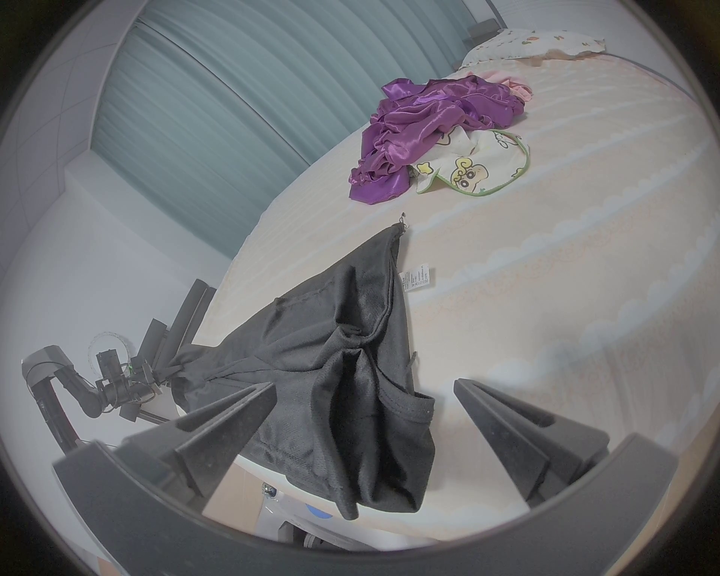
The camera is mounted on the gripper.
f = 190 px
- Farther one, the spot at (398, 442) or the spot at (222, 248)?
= spot at (222, 248)
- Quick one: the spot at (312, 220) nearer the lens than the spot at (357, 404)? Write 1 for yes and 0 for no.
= 0
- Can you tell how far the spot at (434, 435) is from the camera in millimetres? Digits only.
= 91
